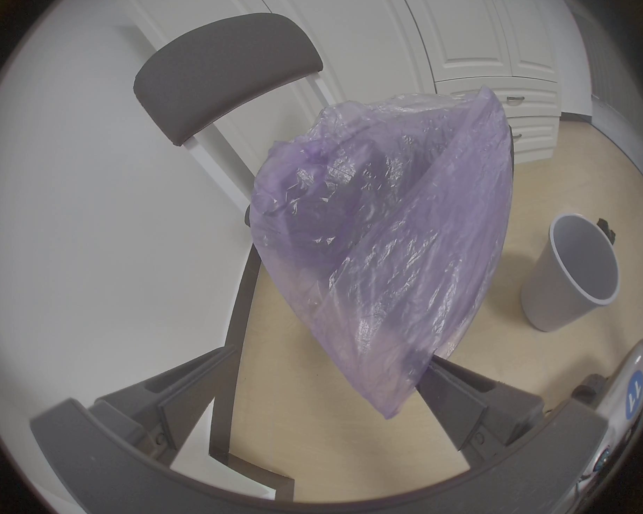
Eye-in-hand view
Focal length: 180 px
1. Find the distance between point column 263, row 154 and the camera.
Approx. 65.2 cm.
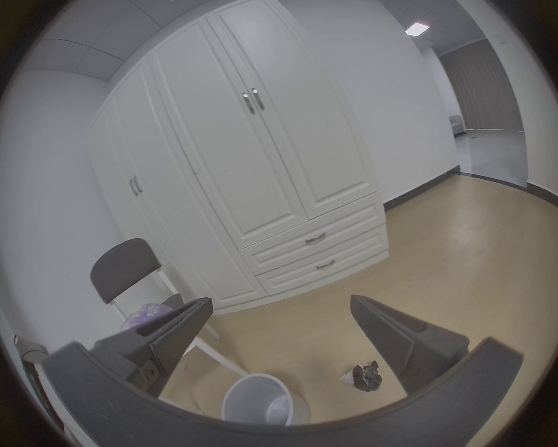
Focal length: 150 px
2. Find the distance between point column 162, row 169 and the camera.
Approx. 63.2 cm.
